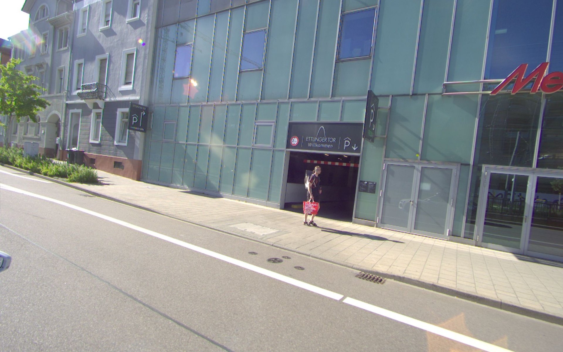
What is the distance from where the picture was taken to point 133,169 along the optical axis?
707 inches

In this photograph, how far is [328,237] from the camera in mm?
8354

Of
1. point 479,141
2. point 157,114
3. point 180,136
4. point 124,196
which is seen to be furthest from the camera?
point 157,114

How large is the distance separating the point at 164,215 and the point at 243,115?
652 centimetres

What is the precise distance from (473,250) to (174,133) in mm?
14905

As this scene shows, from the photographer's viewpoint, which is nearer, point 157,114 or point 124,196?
point 124,196

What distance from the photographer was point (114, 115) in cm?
1940

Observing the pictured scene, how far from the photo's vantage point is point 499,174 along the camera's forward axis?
341 inches

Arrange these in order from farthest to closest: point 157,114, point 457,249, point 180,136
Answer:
point 157,114, point 180,136, point 457,249

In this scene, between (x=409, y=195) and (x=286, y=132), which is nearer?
(x=409, y=195)

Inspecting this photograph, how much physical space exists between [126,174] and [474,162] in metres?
18.5

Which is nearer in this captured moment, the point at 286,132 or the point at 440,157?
the point at 440,157

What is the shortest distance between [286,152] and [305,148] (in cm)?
98

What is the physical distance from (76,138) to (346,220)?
75.3 ft

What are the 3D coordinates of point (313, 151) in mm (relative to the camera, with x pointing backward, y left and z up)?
(-11838, -1235, 1282)

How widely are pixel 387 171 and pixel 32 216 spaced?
10.2 metres

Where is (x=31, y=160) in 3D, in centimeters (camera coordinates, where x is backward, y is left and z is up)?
(-1643, 1425, 129)

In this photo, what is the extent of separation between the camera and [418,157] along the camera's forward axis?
386 inches

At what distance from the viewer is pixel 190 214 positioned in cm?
955

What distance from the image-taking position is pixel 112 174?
19.0m

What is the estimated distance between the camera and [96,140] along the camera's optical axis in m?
21.0

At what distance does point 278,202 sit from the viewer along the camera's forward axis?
41.7 feet

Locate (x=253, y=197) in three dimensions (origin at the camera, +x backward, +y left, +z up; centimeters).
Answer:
(-1339, 135, -59)
